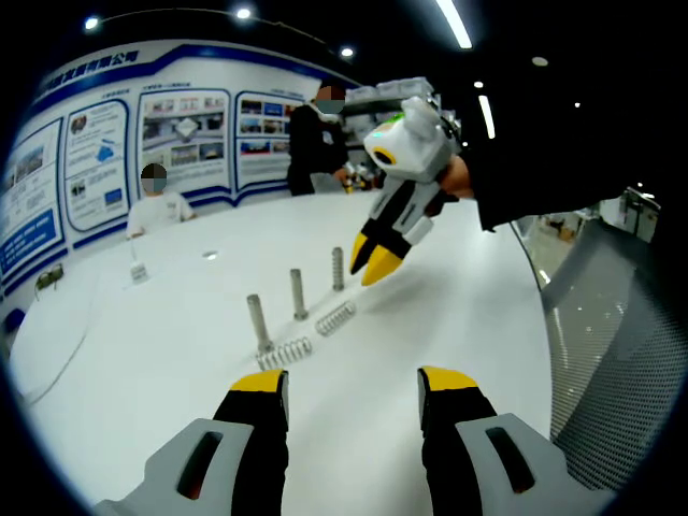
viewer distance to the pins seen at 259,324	186 millimetres
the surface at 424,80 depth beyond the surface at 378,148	1496 millimetres
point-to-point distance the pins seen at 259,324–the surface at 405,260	289 millimetres
